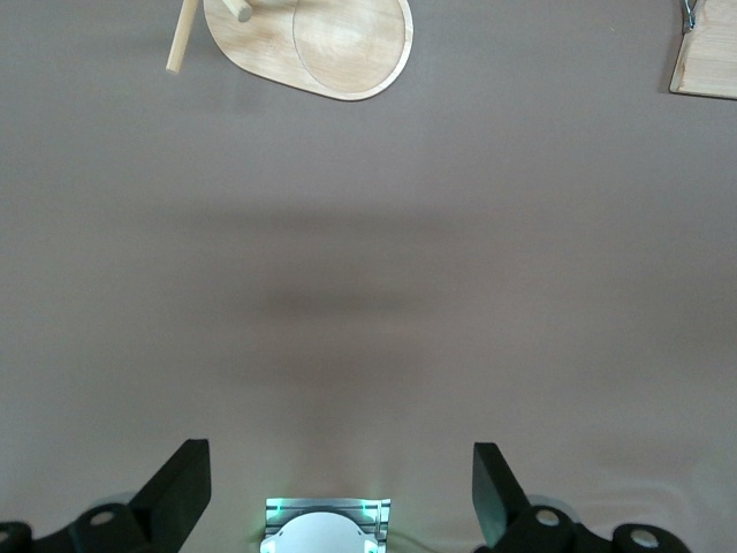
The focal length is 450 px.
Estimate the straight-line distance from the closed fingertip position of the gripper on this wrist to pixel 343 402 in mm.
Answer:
478

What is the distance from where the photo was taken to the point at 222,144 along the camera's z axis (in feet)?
1.649

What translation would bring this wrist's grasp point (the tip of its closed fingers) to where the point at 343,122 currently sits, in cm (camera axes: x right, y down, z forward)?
(-2.2, -24.2, 34.1)

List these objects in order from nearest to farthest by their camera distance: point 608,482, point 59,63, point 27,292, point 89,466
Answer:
1. point 59,63
2. point 27,292
3. point 89,466
4. point 608,482

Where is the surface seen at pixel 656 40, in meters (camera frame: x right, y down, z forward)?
(0.322, -0.272, 0.500)

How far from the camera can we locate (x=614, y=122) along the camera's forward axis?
527 mm

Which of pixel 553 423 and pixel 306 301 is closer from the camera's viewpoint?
pixel 306 301

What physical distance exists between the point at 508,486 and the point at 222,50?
0.502 meters

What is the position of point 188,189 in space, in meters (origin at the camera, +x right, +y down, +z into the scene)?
(-0.214, -0.107, 0.517)

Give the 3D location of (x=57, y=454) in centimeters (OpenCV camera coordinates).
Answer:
(-44.4, 24.4, 62.4)

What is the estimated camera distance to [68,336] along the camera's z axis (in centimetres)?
56.6

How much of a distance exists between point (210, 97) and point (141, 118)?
0.080 m

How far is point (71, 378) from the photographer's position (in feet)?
1.922

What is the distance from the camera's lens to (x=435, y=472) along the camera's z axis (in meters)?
0.683

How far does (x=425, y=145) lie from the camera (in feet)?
1.705

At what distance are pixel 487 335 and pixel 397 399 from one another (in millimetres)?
154

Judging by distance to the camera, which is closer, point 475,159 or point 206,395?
point 475,159

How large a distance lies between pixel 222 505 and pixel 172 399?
0.198 meters

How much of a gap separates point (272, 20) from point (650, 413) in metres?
0.742

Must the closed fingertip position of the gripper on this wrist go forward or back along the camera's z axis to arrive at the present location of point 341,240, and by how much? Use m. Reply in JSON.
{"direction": "forward", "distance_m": 0.386}

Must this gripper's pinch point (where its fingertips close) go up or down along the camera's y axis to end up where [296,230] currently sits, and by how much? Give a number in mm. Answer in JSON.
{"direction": "up", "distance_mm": 123}

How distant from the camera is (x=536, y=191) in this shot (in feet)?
1.797

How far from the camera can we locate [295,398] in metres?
0.621

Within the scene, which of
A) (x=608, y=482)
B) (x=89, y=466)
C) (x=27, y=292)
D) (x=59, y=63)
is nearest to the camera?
(x=59, y=63)

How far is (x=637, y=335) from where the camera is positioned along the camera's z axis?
24.72 inches

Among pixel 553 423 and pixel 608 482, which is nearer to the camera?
pixel 553 423

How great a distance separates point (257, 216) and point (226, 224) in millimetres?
39
